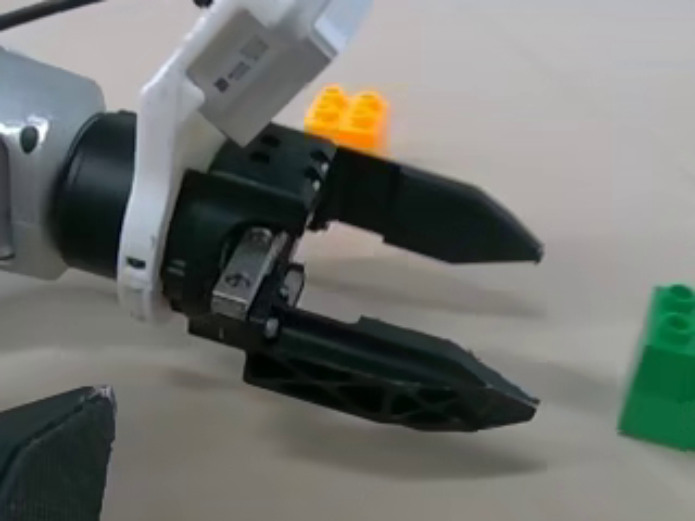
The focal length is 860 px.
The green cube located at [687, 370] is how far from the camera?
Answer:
23.7 centimetres
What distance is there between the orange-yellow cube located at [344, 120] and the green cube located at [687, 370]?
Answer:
18.2 centimetres
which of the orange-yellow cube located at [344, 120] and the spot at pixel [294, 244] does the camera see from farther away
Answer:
the orange-yellow cube located at [344, 120]
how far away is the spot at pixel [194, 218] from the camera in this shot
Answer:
22.5 centimetres
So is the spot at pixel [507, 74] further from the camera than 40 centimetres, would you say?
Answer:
yes
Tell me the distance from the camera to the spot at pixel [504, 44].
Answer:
50.7 centimetres
